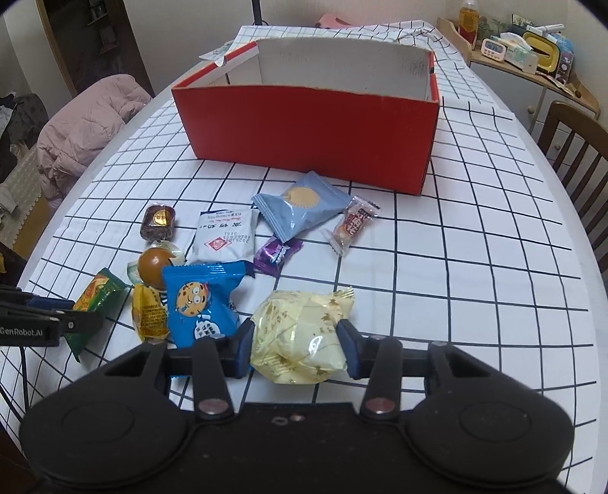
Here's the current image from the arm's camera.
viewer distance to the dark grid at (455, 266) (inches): 8.8
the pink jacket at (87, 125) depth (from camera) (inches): 28.6
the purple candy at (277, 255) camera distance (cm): 23.6
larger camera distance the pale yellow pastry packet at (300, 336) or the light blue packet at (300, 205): light blue packet
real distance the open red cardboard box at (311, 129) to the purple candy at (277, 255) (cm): 12.5
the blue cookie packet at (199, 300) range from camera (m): 0.187
